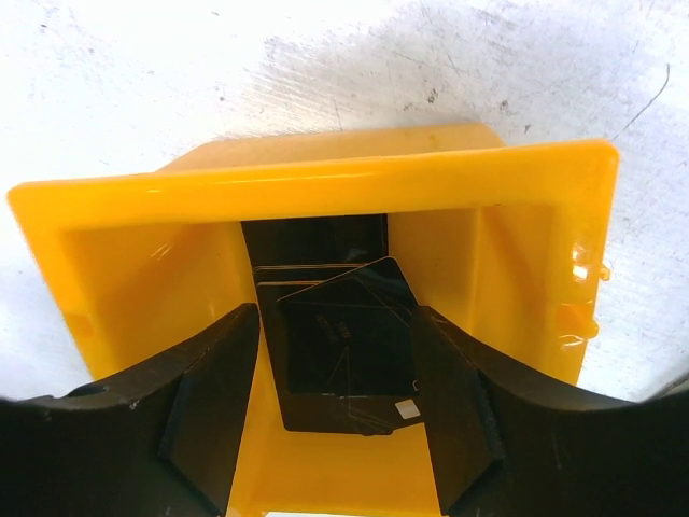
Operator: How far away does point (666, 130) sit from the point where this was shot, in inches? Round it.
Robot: 5 inches
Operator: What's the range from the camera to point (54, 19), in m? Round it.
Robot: 0.14 metres
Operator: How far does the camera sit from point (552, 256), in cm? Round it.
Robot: 9 centimetres
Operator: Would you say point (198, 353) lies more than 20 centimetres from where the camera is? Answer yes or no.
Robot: no
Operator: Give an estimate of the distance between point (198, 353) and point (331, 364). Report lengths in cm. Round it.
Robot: 8 centimetres
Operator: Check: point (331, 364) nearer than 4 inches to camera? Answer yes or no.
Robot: no
